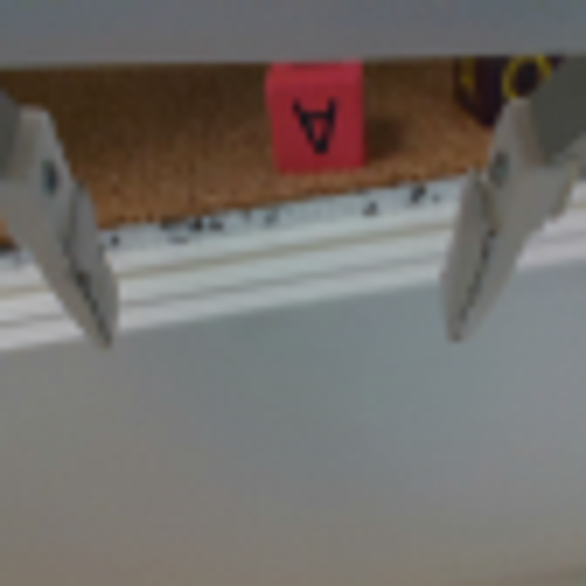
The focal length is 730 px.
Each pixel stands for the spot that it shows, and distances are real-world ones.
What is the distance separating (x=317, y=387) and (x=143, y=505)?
7.5 centimetres

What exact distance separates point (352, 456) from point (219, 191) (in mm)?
109

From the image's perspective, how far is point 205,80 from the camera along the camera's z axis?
14.76 inches

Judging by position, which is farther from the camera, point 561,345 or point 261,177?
point 261,177

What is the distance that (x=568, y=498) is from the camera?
0.264 metres

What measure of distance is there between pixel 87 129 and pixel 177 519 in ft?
0.598

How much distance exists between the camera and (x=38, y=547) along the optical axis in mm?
260

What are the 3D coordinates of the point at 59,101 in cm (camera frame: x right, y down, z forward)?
(-12.0, -9.6, 36.8)

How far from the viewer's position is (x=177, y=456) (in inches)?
9.75

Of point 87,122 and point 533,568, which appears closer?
point 533,568

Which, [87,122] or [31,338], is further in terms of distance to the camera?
[87,122]

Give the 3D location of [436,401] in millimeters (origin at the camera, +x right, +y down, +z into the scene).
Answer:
(45, 36, 244)

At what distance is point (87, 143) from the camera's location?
0.325 metres

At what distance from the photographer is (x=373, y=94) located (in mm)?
336

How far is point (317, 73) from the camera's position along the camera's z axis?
266 millimetres

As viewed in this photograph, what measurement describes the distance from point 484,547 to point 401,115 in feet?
0.582

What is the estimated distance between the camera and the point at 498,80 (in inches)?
10.96

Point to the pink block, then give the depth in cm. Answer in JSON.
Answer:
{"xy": [317, 115], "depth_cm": 26.7}
